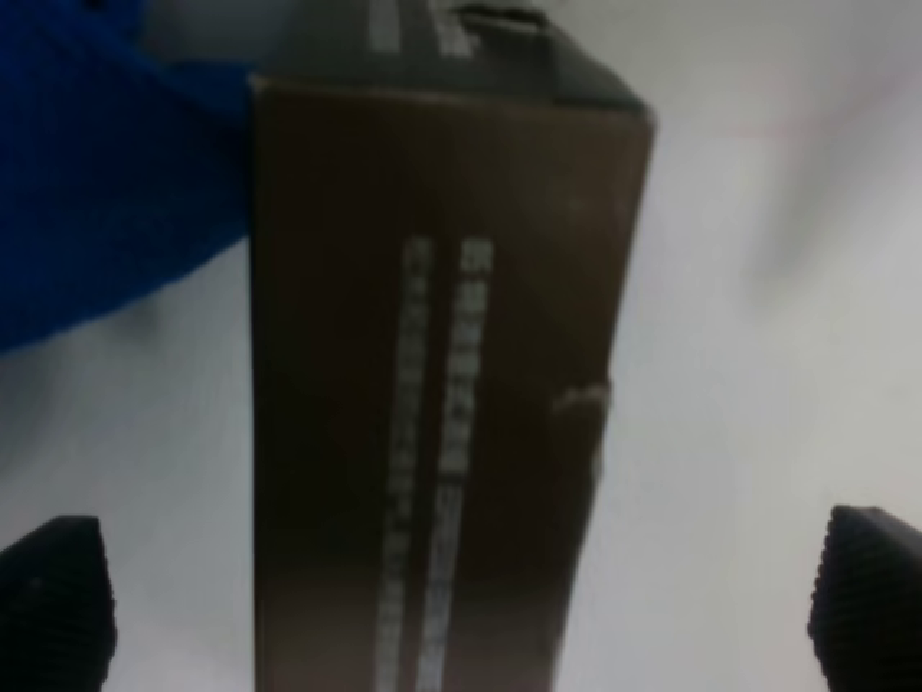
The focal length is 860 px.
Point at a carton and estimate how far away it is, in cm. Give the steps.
Location: (431, 433)
Opposite edges: (253, 343), (610, 352)
Size in the image = sqrt((610 - 253)^2 + (352 - 343)^2) = 357 px
Actual size: about 3.1 cm
Depth = focal length * actual size / size in the image = 860 * 3.1 / 357 = 7.5 cm
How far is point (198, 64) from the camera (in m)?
0.13
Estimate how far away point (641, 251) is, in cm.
14.4
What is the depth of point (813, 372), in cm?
15.9
